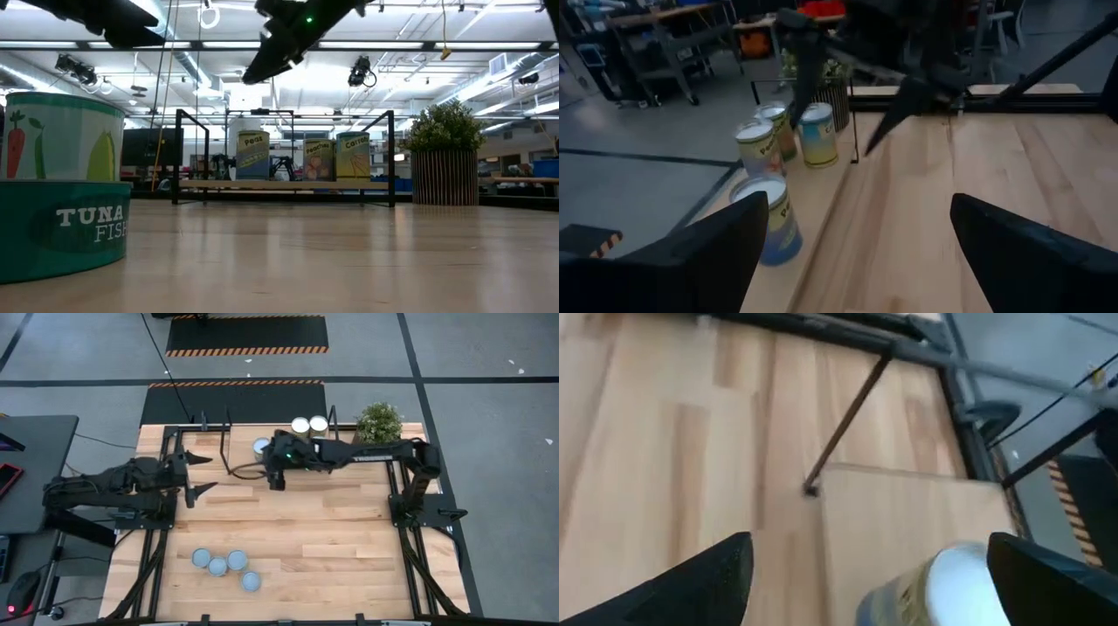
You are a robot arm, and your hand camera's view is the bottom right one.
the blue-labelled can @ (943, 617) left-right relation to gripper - right
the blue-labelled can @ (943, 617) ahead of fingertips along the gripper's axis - 5.7 centimetres
